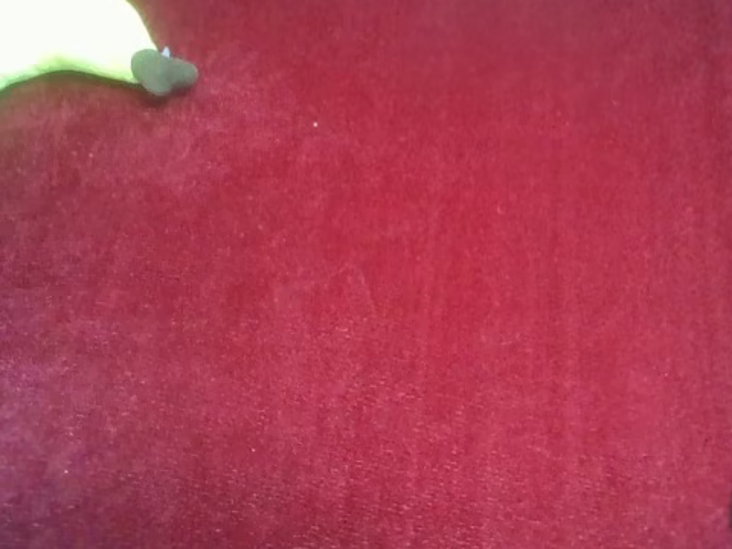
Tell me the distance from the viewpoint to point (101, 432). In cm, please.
40.4
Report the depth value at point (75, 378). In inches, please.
16.5
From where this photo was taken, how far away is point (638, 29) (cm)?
48.9
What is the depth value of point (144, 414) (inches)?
16.0
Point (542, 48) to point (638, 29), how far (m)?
0.051
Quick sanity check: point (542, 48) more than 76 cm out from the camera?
No.
